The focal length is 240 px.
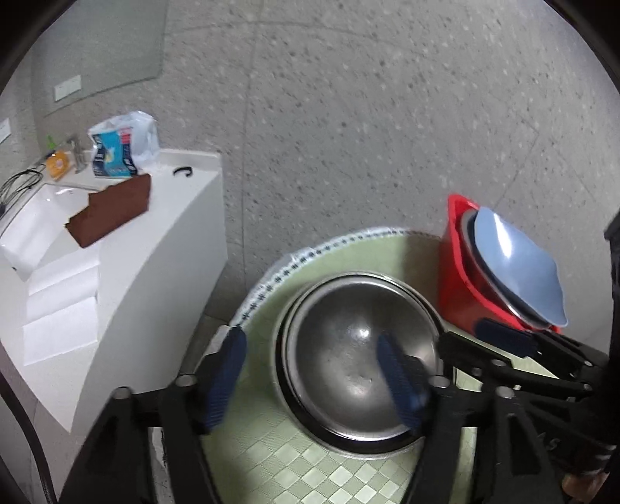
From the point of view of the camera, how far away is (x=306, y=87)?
0.30 m

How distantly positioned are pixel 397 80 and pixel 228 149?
33.9 cm

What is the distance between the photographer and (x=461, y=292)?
0.22 metres

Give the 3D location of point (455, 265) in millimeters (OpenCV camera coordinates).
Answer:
(157, -7, 225)

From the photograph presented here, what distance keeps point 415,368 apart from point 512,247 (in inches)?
12.41

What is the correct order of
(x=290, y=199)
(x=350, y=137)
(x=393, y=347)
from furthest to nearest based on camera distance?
(x=290, y=199) > (x=350, y=137) > (x=393, y=347)

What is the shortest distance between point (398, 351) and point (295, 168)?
0.42m

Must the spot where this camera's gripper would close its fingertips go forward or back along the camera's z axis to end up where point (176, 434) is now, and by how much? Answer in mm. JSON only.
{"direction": "back", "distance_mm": 82}

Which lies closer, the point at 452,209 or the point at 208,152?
the point at 452,209

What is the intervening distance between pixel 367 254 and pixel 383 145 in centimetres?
21.5

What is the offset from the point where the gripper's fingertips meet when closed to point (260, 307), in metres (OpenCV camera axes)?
(-0.049, 0.000, 0.100)

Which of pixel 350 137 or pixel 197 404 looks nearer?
pixel 197 404

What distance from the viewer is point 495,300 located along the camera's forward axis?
0.21m

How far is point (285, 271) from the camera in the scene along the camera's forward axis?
258 mm

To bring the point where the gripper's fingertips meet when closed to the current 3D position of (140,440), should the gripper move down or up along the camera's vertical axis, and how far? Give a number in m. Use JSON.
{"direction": "down", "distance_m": 0.022}

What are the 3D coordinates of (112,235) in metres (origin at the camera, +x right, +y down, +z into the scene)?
(-0.393, -0.073, 0.349)

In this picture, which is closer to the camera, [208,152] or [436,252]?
[436,252]

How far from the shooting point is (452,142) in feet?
1.05

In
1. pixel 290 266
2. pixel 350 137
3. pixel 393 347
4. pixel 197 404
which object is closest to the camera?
pixel 197 404

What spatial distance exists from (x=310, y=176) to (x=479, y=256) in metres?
0.34

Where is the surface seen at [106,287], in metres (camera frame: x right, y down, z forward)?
(-0.335, 0.025, 0.285)

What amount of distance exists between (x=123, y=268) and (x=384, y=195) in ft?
1.65

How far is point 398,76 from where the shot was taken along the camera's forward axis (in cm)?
25.9

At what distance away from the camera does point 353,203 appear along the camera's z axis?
1.554 ft

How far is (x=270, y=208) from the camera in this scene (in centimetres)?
52.3

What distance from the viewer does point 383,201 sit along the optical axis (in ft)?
1.49

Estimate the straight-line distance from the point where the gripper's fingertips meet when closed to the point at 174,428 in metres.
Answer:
0.09
